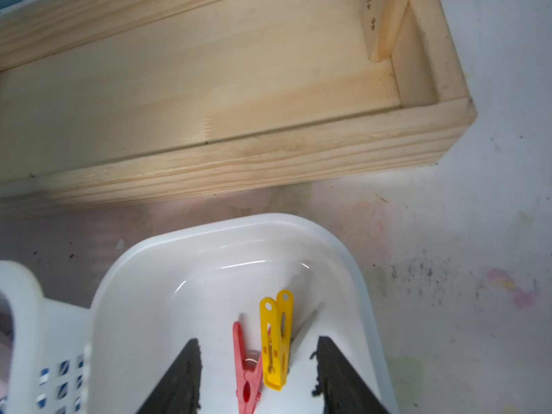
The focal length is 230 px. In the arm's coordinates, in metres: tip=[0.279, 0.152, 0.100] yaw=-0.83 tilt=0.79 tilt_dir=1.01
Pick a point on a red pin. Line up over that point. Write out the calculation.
Red pin: pixel (246, 373)
Going straight down, the gripper lands at: (276, 328)
Gap right in the picture ≈ -0.025 m
Gap up in the picture ≈ -0.030 m
Picture right, in the arm's axes = (cos(yaw), sin(yaw)) = (cos(-0.83), sin(-0.83)) = (0.675, -0.738)
Picture up, in the arm's axes = (-sin(yaw), cos(yaw)) = (0.738, 0.675)
Move = gap right × picture right + gap up × picture up = -0.025 × (0.675, -0.738) + (-0.030) × (0.738, 0.675) = (-0.039, -0.002) m
Target = tip + move = (0.279, 0.152) + (-0.039, -0.002) = (0.240, 0.150) m
Length of the move = √((-0.039)² + (-0.002)²) = 0.039 m
Lined up before moving (within 0.02 m)? 0.039 ≥ 0.02, so no
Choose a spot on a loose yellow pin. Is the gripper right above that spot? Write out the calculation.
Loose yellow pin: pixel (273, 344)
Going straight down, the gripper lands at: (276, 328)
Gap right in the picture ≈ -0.003 m
Gap up in the picture ≈ -0.009 m
Picture right, in the arm's axes = (cos(yaw), sin(yaw)) = (cos(-0.83), sin(-0.83)) = (0.675, -0.738)
Picture up, in the arm's axes = (-sin(yaw), cos(yaw)) = (0.738, 0.675)
Move = gap right × picture right + gap up × picture up = -0.003 × (0.675, -0.738) + (-0.009) × (0.738, 0.675) = (-0.009, -0.004) m
Target = tip + move = (0.279, 0.152) + (-0.009, -0.004) = (0.270, 0.148) m
Length of the move = √((-0.009)² + (-0.004)²) = 0.010 m
Lined up (within 0.02 m)? 0.010 < 0.02, so yes
